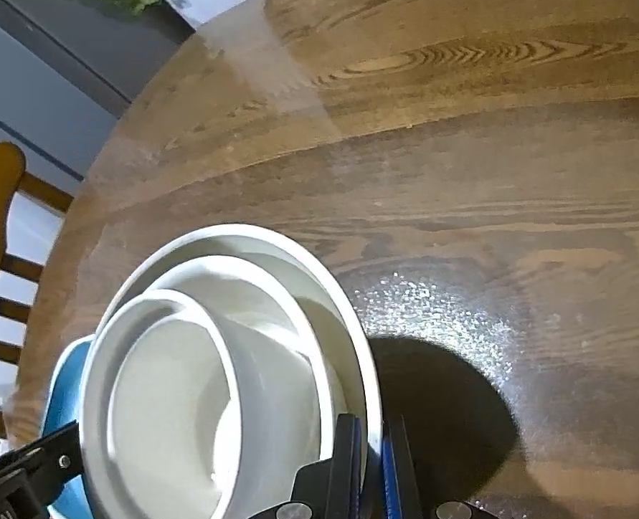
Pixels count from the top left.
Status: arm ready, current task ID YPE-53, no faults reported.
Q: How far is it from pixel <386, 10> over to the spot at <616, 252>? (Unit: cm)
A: About 27.8 centimetres, straight-line.
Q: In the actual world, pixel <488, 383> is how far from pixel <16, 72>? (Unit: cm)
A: Just about 125.8 centimetres.
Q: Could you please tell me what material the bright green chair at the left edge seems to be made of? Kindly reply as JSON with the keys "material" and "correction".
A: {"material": "wood", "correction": "The chair at the left edge is brown, not bright green."}
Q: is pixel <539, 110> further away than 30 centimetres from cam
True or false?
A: false
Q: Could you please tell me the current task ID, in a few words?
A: YPE-53
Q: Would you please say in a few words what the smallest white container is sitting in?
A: Larger white dishes
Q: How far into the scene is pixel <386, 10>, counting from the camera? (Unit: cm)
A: It's roughly 33.0 centimetres from the lens.
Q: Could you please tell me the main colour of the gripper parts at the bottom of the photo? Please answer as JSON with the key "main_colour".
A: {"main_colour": "black"}
